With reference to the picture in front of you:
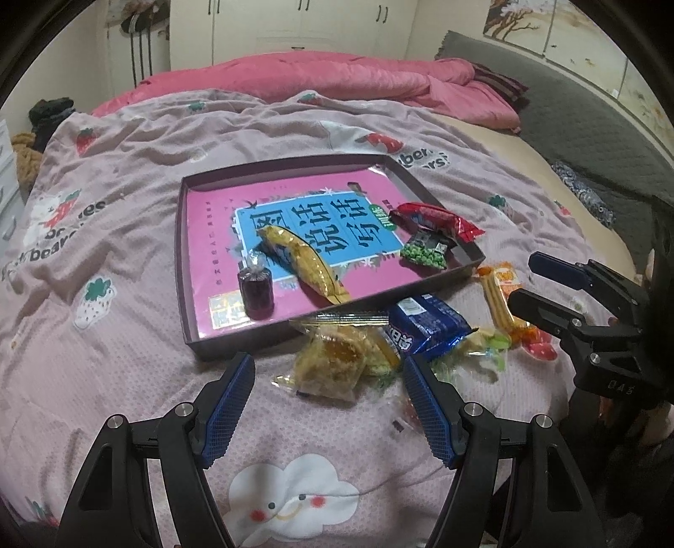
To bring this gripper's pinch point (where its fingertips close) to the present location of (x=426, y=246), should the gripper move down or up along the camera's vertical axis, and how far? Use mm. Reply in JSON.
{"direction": "up", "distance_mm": 78}

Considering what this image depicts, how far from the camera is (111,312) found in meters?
0.18

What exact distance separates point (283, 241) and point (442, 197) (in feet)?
0.89

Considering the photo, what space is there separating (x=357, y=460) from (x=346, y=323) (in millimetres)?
99

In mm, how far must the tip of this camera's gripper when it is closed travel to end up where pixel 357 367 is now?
43

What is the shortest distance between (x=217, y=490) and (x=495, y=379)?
247 mm

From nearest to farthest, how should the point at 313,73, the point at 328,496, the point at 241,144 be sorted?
the point at 328,496, the point at 241,144, the point at 313,73

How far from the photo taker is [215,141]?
36.0 centimetres

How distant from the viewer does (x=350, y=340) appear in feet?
0.55

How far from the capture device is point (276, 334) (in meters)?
0.18

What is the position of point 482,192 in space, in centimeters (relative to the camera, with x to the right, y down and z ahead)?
(25.7, -16.5, 37.0)

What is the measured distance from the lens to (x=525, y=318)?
128mm

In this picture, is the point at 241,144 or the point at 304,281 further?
the point at 241,144

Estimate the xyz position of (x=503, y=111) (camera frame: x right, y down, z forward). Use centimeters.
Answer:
(89.6, -92.2, 89.5)

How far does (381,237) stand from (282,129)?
28.7 cm

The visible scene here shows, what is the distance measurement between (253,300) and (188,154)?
12.44 inches

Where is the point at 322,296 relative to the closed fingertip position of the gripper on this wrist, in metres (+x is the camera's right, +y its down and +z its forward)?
(-0.007, -0.029, 0.076)

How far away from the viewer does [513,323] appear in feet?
0.70

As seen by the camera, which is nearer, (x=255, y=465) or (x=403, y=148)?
(x=255, y=465)

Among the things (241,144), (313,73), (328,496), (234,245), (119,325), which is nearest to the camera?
(328,496)

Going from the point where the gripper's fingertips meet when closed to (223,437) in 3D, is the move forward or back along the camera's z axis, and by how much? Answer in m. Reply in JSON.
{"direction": "back", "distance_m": 0.056}

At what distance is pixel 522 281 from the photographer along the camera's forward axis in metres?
0.26

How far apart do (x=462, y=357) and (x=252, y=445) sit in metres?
0.19

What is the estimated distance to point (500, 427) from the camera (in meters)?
0.06

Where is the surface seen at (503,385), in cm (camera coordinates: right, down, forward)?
(16.2, 9.1, 19.4)

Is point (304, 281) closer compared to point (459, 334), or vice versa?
point (459, 334)

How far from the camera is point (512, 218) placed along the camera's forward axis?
373mm
